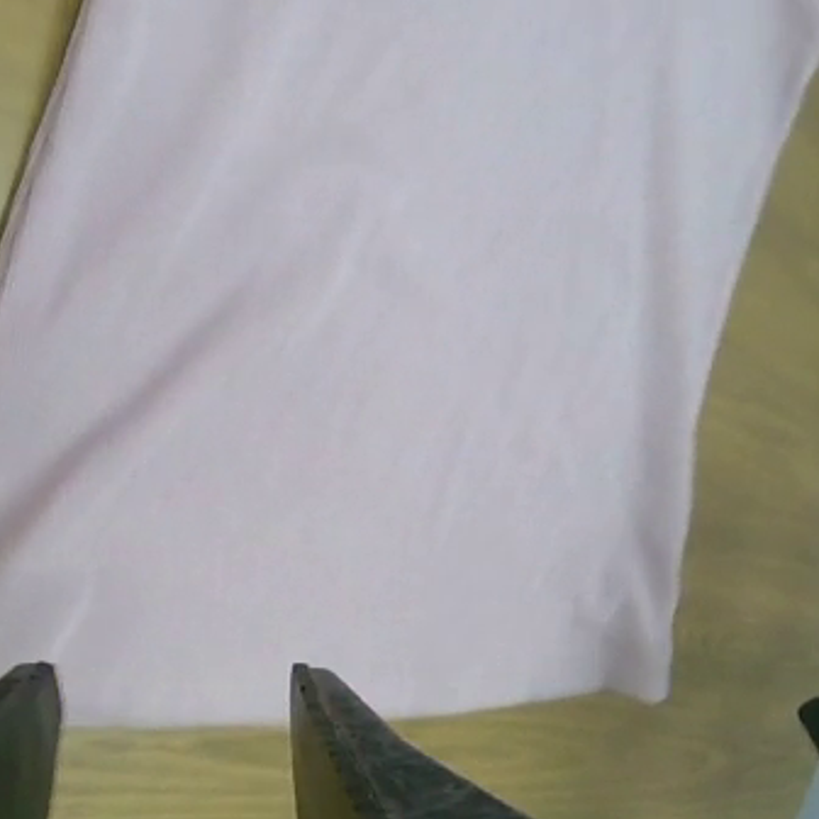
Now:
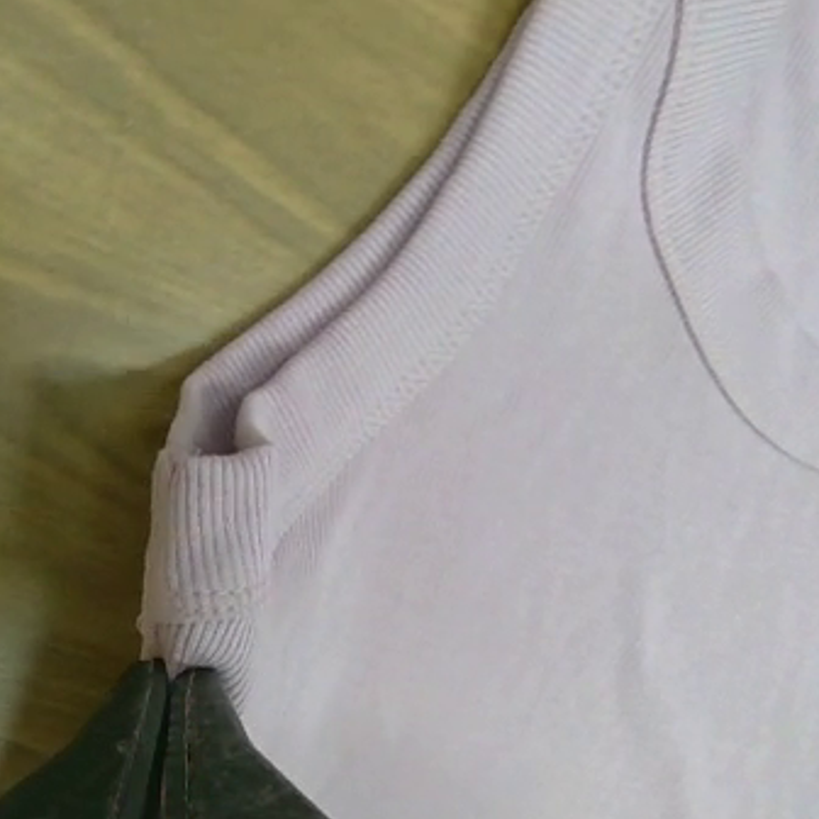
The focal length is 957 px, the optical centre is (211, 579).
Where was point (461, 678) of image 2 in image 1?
out of view
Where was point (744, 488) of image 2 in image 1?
out of view
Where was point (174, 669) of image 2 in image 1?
on the gripper
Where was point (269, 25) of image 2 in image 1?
out of view
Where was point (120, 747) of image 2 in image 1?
on the gripper
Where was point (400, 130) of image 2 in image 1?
out of view
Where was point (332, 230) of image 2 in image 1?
out of view
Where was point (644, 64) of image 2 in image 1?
out of view
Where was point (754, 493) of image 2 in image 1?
out of view
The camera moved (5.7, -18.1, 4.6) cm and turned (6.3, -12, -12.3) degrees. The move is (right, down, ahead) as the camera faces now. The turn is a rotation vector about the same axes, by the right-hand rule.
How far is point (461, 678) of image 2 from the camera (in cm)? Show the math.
Match in image 1: out of view, so can't triangulate
Estimated depth: about 21.3 cm
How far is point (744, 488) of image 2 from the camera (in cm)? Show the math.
Match in image 1: out of view, so can't triangulate
Estimated depth: about 22.8 cm
